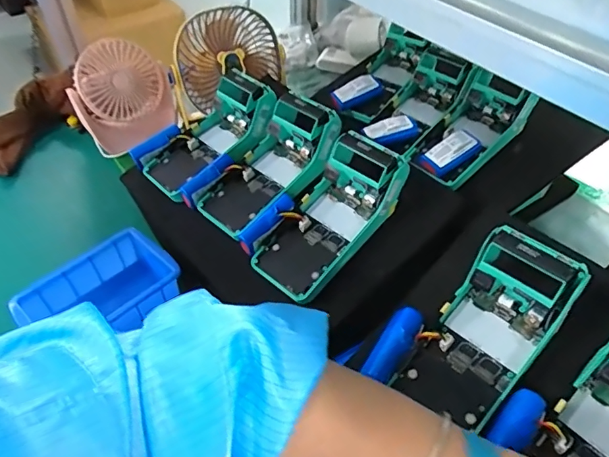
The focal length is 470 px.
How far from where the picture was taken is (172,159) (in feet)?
1.903

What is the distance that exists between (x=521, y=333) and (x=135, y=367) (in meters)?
0.304

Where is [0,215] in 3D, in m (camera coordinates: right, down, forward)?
(-0.483, -0.020, 0.746)

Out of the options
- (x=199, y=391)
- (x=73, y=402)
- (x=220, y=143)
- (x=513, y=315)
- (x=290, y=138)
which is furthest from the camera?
(x=220, y=143)

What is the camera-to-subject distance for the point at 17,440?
0.618 feet

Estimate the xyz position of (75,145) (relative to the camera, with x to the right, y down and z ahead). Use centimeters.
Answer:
(-35.5, -12.9, 72.8)

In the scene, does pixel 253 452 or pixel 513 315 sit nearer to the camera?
pixel 253 452

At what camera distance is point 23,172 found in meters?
0.696

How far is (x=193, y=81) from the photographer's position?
66.8 centimetres

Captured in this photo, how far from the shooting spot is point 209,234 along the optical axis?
1.771ft

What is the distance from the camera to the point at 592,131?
0.549 meters

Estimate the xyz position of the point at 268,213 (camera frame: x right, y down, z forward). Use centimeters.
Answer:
(-3.6, -1.6, 47.5)

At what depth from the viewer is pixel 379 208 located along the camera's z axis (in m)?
0.463

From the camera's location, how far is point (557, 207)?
63.3 cm

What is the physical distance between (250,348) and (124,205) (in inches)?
25.37

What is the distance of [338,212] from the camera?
19.39 inches

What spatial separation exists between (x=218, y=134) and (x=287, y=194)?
6.52 inches

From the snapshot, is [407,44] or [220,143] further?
[407,44]

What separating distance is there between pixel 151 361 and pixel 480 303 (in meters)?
0.284

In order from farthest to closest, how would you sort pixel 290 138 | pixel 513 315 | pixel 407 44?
1. pixel 407 44
2. pixel 290 138
3. pixel 513 315

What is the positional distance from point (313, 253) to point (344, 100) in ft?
0.919

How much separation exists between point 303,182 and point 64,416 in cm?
35.7
